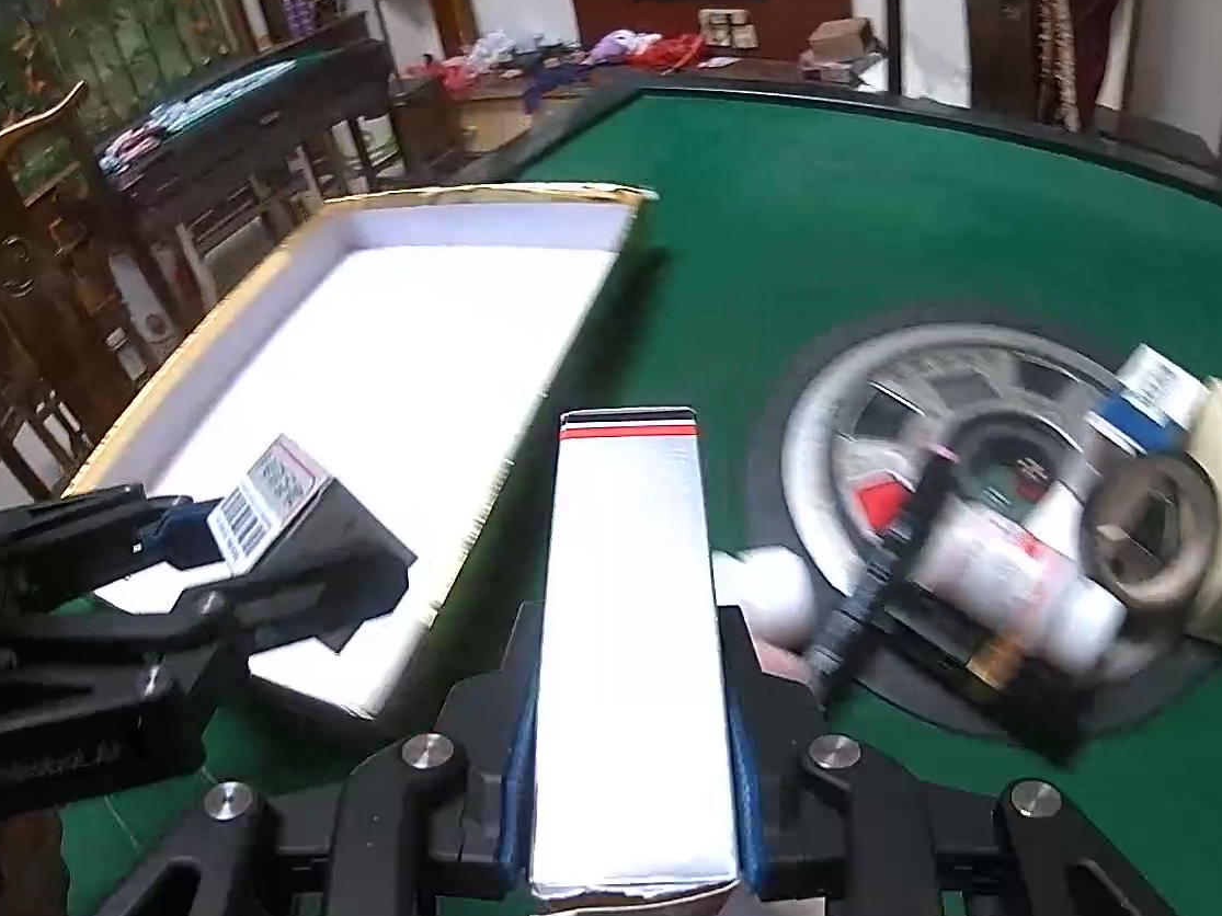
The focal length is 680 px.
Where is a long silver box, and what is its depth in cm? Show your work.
Position in the image: (629, 649)
Endpoints: (540, 660), (720, 655)
Span in the image = √((720 - 540)² + (660 - 655)²) = 180 px
Actual span ≈ 2.5 cm
Depth = focal length × actual span / span in the image = 680 × 2.5 / 180 = 9.4 cm
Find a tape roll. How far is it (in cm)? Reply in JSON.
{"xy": [1150, 545], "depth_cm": 18.6}
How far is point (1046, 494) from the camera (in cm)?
23.6
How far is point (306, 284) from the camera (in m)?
0.403
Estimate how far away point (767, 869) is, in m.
0.063
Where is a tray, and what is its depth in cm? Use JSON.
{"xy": [465, 205], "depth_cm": 40.3}
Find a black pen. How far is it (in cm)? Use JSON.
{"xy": [881, 572], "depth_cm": 20.5}
